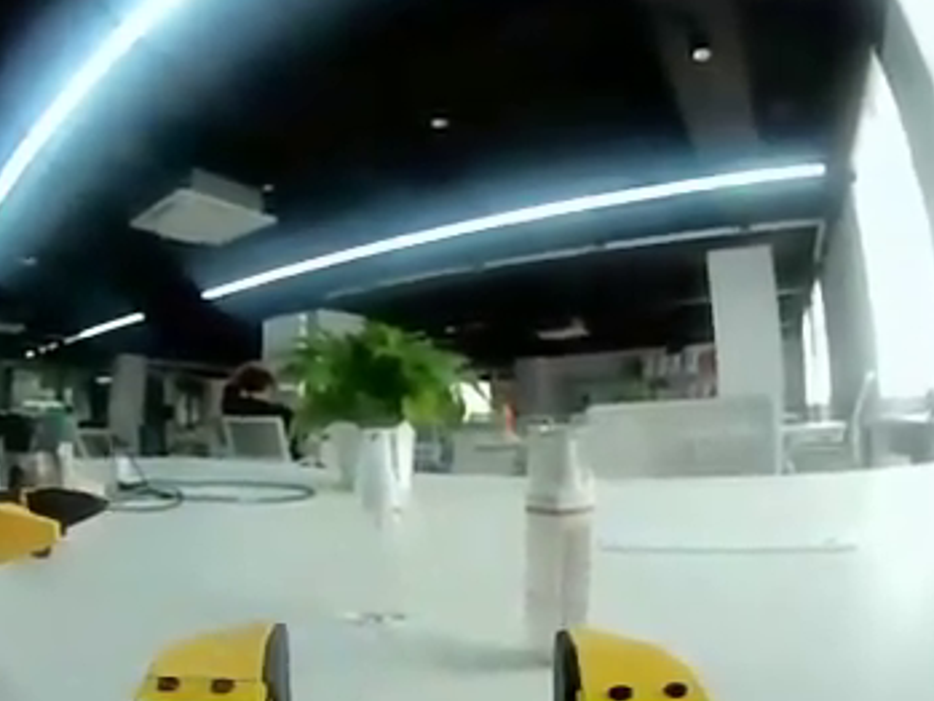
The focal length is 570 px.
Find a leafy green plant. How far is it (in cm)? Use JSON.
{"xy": [381, 373], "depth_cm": 96.5}
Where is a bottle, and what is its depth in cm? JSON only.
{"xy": [560, 480], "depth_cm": 26.5}
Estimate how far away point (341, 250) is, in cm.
470.7
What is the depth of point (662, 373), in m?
5.16
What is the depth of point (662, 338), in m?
5.24
